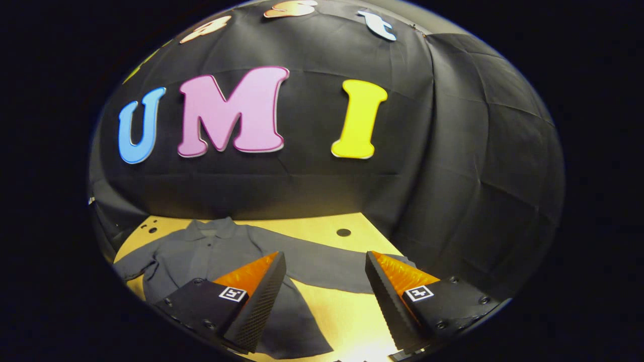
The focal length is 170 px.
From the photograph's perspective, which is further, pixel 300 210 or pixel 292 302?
pixel 300 210

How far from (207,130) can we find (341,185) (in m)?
0.545

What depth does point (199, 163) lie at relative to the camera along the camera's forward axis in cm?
43.0

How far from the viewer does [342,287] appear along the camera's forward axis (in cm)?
33.3

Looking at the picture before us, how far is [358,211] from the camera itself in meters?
0.744

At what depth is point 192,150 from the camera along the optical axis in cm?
39.3

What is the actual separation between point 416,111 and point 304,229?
0.769 m

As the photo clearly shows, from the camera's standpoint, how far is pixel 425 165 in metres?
0.652

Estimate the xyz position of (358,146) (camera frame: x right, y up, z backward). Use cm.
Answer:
(13.3, 16.4, -58.0)

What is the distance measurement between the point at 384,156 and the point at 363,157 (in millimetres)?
109

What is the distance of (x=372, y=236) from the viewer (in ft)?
1.853

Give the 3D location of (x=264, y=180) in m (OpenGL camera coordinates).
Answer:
(-0.204, 0.019, -0.540)

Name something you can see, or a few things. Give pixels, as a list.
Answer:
- sleeve cuff [366, 281]

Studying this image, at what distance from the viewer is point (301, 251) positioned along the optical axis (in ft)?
1.545

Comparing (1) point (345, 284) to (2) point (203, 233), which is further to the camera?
(2) point (203, 233)

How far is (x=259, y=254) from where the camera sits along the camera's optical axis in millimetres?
429

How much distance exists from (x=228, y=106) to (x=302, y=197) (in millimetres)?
459

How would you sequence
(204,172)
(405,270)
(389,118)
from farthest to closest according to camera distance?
(389,118), (204,172), (405,270)
